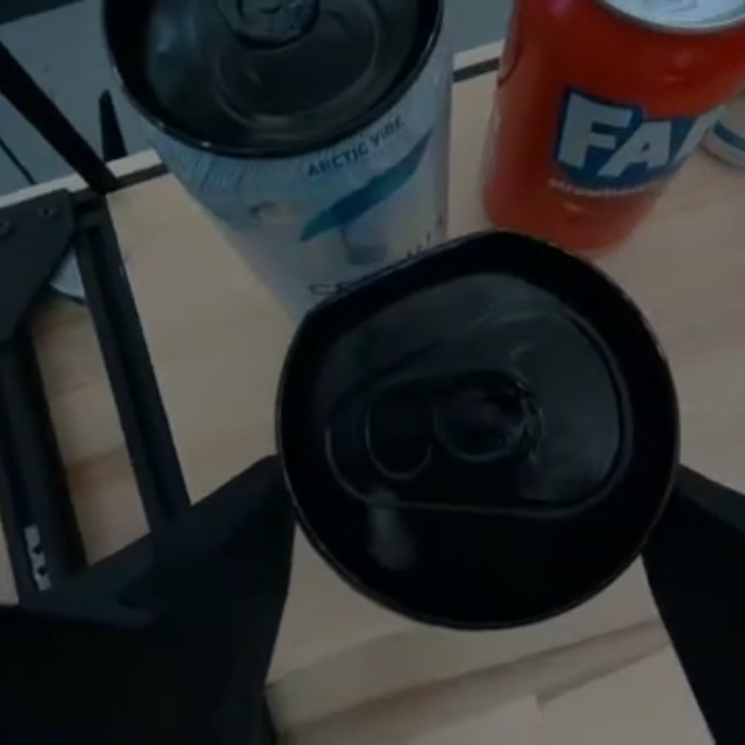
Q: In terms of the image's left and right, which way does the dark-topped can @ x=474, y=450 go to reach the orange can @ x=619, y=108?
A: Right
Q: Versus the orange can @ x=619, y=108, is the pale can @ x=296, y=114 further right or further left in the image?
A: Left
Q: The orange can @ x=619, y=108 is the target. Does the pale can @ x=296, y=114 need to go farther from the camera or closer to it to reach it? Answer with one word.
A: Farther
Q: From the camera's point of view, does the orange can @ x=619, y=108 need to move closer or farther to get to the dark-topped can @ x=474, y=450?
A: Closer
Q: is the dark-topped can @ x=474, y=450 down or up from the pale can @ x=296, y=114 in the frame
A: Down
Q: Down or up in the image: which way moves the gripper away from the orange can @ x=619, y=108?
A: Down
